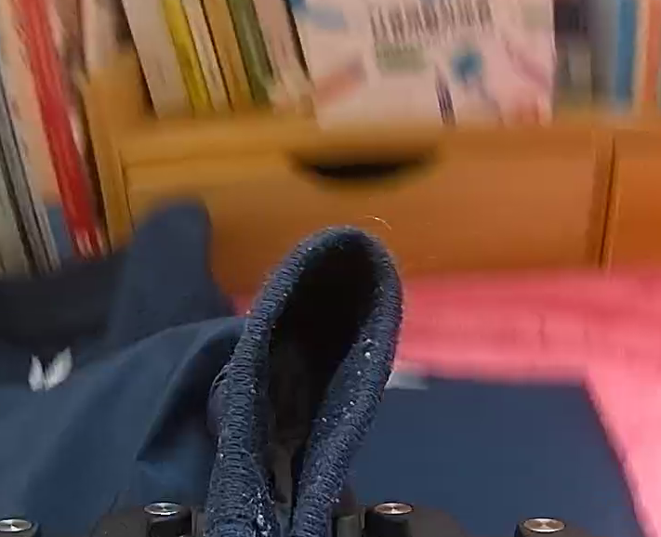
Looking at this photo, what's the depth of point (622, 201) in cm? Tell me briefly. The photo places point (622, 201) at a depth of 32.3 centimeters.
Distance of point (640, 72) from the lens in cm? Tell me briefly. From the lens, point (640, 72) is about 32.1 centimeters away.
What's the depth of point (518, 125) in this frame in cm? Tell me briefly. Point (518, 125) is at a depth of 30.9 centimeters.
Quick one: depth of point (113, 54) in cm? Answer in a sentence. The estimated depth of point (113, 54) from the camera is 33.3 centimeters.
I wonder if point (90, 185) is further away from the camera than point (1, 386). yes
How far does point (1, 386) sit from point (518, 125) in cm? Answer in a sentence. Measured point to point, point (518, 125) and point (1, 386) are 26.0 centimeters apart.
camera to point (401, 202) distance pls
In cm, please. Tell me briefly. Measured from the camera, point (401, 202) is 32.0 centimeters away.
